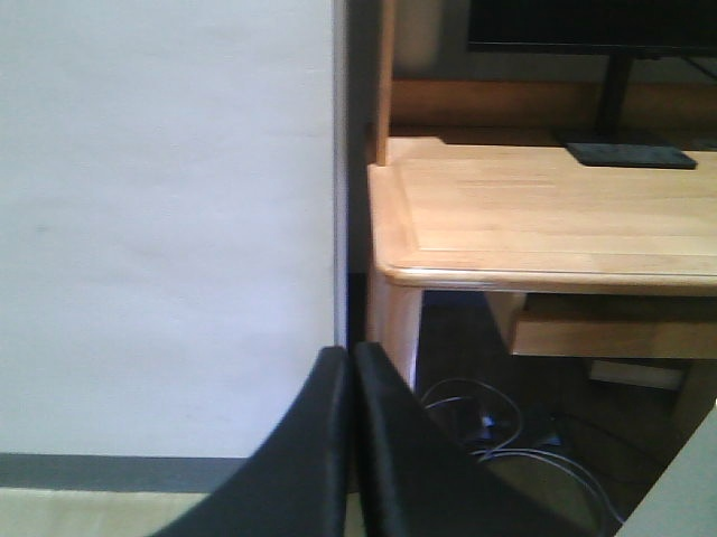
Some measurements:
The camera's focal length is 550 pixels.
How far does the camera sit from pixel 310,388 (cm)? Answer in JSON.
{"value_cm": 9.6}

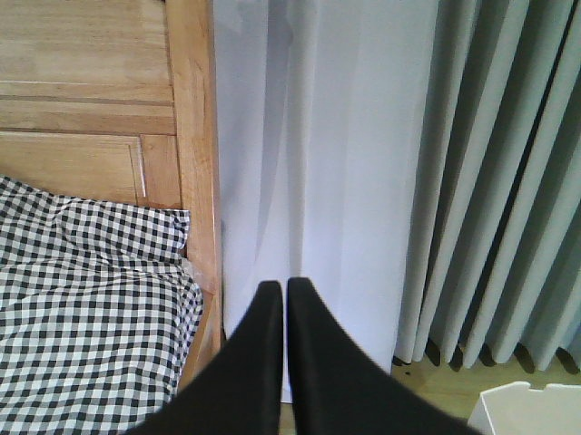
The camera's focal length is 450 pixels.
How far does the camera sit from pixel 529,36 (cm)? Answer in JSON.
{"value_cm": 90.6}

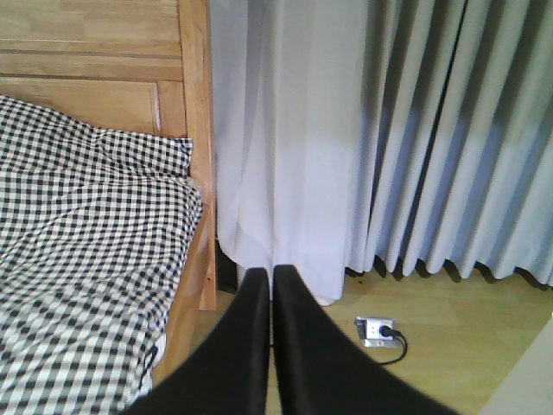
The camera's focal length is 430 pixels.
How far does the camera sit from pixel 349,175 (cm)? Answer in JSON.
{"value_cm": 123.3}

